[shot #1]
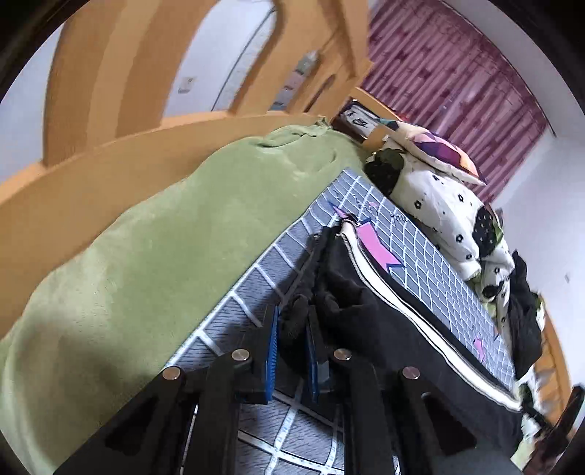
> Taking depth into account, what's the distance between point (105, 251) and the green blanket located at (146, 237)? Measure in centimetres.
3.3 cm
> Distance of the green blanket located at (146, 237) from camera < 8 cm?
nope
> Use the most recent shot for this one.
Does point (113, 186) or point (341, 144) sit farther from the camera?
point (341, 144)
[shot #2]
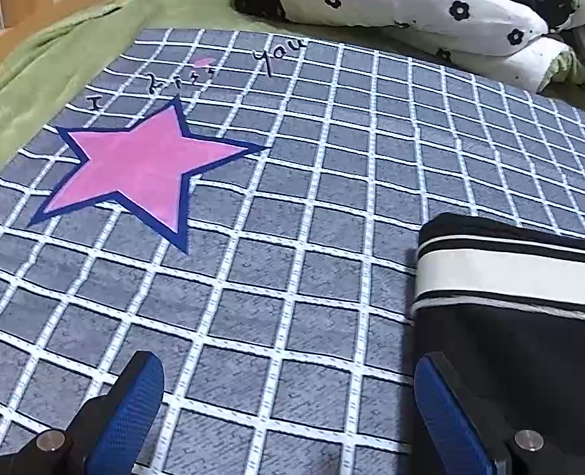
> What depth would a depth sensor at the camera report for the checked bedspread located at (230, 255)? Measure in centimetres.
24.7 cm
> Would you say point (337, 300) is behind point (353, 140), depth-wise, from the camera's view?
nope
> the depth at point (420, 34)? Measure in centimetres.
48.9 cm
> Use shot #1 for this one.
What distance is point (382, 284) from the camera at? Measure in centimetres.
26.3 cm
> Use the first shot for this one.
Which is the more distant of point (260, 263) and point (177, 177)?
point (177, 177)
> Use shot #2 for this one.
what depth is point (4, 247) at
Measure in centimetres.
22.6 cm
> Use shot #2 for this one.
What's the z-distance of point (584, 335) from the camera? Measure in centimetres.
19.6 cm
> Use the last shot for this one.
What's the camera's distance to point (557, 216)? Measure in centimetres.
31.2 cm
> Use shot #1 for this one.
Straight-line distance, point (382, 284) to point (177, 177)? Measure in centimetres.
27.6 cm
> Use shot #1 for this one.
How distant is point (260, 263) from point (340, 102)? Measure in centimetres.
91.5 cm
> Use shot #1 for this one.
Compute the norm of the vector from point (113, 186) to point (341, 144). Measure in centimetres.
80.1 cm
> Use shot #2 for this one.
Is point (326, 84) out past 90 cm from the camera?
nope
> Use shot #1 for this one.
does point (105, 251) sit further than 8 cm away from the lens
yep
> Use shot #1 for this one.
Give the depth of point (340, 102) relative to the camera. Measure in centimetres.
78.2 cm
